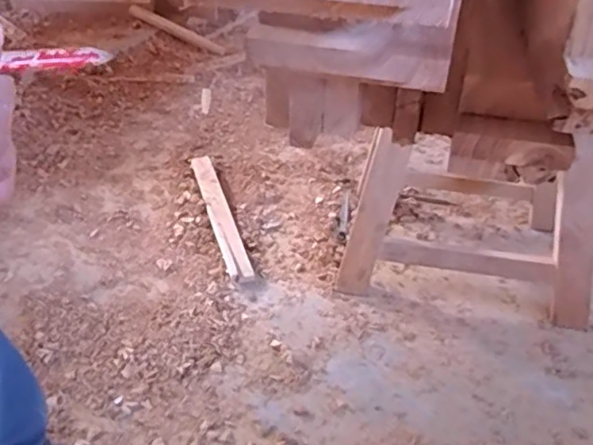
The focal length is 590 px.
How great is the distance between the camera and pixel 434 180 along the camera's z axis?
1.27 metres

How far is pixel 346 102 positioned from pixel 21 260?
0.92 metres

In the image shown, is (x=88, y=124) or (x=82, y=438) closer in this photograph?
(x=82, y=438)

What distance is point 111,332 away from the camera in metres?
0.99

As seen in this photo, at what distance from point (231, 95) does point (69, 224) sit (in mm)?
766

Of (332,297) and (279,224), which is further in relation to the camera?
(279,224)

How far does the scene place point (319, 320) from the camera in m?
1.04

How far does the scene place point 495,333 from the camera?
1.02 meters

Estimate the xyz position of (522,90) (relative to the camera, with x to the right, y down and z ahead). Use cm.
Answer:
(15.0, -8.7, 38.8)

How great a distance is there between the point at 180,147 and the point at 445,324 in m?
0.88

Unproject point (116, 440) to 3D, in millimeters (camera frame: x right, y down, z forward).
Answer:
(-249, 303, 818)

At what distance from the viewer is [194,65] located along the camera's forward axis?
6.664 ft

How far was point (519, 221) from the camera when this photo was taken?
4.291 feet

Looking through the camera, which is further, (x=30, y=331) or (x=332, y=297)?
(x=332, y=297)

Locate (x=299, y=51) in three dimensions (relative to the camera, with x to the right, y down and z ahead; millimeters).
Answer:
(2, -98, 338)

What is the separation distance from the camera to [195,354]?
955 millimetres

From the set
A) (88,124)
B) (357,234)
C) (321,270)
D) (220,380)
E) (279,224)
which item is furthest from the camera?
(88,124)

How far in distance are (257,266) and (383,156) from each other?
0.33 meters

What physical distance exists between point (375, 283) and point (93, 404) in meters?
0.54

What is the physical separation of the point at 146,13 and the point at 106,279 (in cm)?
140.6

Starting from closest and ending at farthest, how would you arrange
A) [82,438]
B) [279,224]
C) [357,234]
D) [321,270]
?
[82,438]
[357,234]
[321,270]
[279,224]

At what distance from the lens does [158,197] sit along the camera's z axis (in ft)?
4.46

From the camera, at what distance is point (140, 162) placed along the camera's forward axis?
1.50m
